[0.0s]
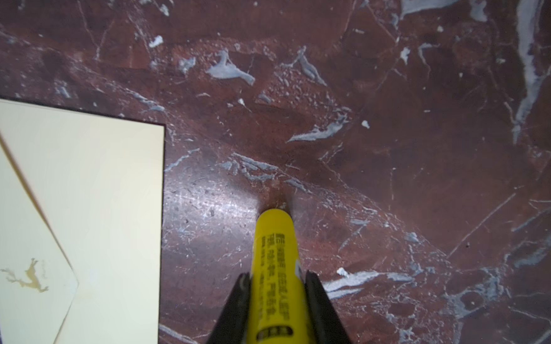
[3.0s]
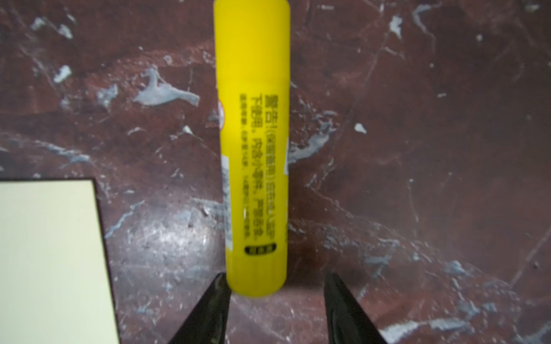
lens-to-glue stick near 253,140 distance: 6.7 centimetres
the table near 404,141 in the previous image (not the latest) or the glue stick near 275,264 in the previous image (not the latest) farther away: the table
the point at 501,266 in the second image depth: 11.2 centimetres
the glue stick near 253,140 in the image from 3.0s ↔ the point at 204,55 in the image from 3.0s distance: 4.5 centimetres
